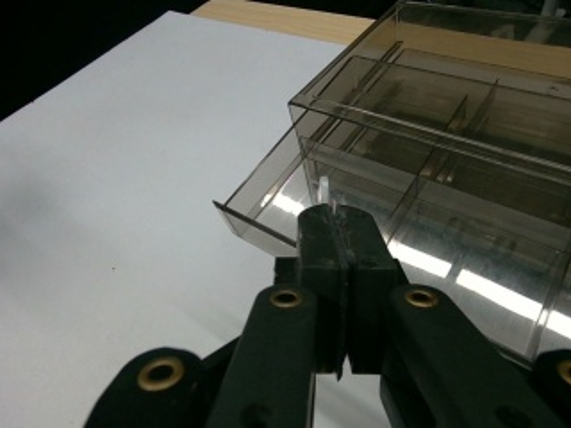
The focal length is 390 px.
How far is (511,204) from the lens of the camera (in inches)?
6.94

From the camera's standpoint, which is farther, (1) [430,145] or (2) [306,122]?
(2) [306,122]

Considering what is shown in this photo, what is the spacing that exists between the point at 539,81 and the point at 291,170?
0.549ft

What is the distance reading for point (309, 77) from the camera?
0.411m

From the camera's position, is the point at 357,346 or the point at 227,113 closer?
the point at 357,346

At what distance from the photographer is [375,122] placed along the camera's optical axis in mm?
198

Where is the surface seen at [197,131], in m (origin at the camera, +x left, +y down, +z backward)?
(0.088, -0.084, -0.394)

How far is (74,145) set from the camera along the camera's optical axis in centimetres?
42.4

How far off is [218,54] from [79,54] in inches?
14.39

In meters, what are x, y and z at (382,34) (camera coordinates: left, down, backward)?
(-0.067, -0.124, -0.264)

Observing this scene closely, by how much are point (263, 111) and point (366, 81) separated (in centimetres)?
15.6

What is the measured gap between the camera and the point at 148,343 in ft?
0.856

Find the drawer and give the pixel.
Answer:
(422,259)

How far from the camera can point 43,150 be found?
43.0cm

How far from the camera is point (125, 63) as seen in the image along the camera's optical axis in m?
0.519

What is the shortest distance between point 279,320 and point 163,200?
297mm

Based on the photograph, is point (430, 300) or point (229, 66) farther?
point (229, 66)

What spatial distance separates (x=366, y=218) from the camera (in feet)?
0.343
